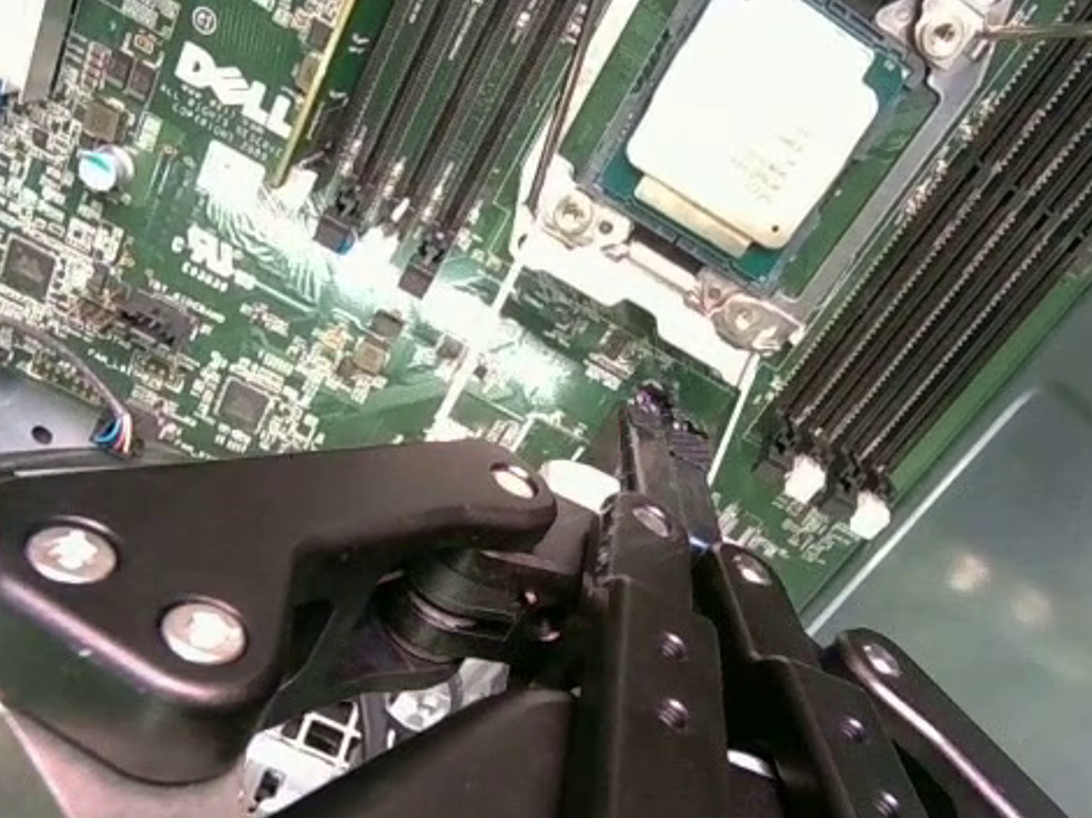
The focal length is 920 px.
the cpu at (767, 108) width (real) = 0.042 metres
